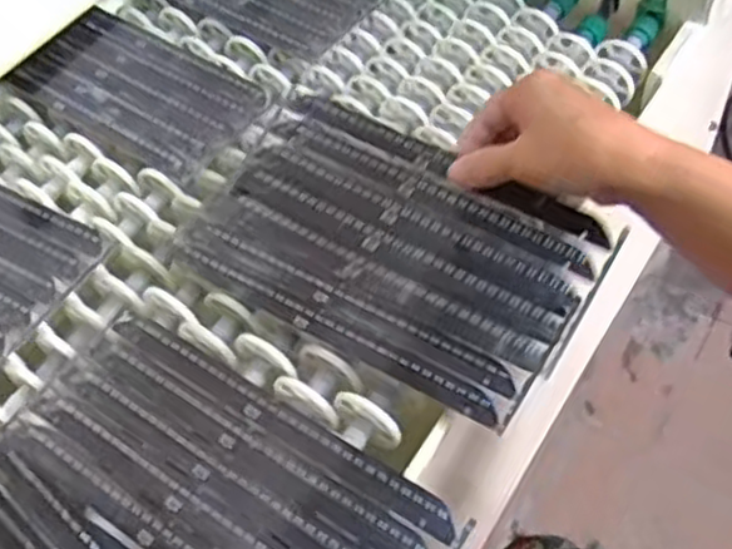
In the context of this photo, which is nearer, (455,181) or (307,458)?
(307,458)

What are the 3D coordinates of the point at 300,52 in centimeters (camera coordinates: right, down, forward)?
(-4.9, -16.7, 65.7)

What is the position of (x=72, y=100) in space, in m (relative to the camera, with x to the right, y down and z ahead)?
(-0.210, -0.125, 0.637)

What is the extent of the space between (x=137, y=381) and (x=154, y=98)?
0.236 meters

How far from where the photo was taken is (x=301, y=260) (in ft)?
1.715

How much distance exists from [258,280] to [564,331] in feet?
0.587

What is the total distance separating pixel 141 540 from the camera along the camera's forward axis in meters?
0.430

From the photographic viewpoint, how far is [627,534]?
54.63 inches

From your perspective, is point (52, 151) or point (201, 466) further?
point (52, 151)

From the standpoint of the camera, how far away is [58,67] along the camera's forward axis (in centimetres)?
66.1

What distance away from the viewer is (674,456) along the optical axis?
55.83 inches

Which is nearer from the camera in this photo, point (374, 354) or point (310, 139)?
point (374, 354)

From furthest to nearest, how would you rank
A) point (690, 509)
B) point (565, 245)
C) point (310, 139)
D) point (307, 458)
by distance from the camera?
point (690, 509)
point (310, 139)
point (565, 245)
point (307, 458)

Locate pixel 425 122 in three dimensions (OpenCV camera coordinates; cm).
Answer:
(4.2, -10.7, 61.1)

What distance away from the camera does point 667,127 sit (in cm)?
91.8

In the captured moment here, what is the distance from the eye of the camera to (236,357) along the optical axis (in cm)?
51.3

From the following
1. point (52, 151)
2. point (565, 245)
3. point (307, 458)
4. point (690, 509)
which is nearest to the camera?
point (307, 458)

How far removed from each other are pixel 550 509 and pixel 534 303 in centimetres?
101.7

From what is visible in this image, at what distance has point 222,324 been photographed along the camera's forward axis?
20.77 inches

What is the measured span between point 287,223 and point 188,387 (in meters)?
0.119

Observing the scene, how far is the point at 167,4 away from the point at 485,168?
34.5 cm

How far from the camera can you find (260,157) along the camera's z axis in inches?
22.46

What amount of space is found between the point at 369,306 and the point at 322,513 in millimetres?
122
